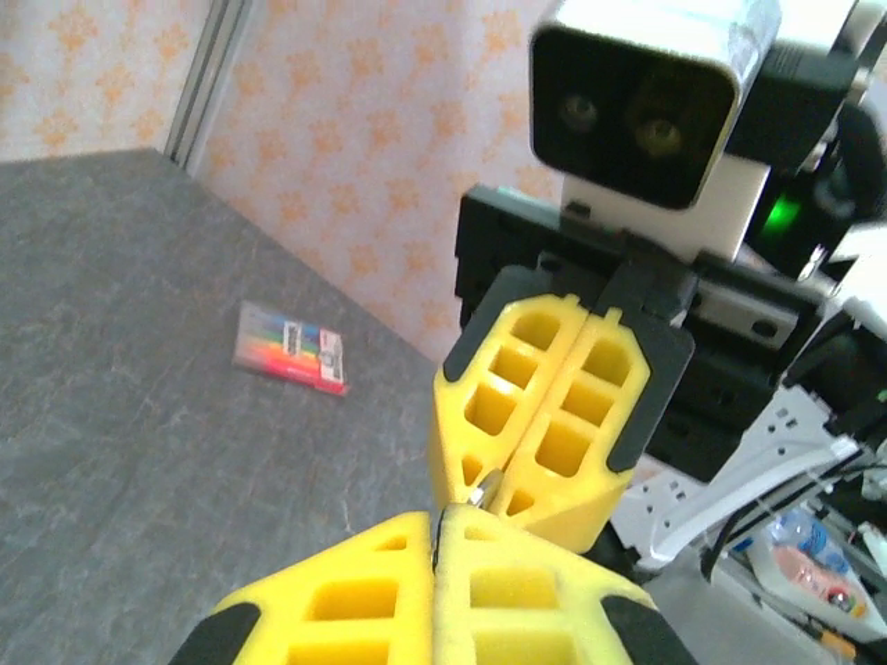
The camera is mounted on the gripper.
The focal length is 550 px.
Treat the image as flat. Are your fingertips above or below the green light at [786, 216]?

In the image, the fingertips are below the green light at [786, 216].

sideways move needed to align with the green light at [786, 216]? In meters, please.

My estimate is 0.137 meters right.

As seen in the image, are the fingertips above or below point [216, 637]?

In the image, the fingertips are above point [216, 637].

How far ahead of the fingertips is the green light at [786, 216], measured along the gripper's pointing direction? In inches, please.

5.9 inches in the pointing direction.

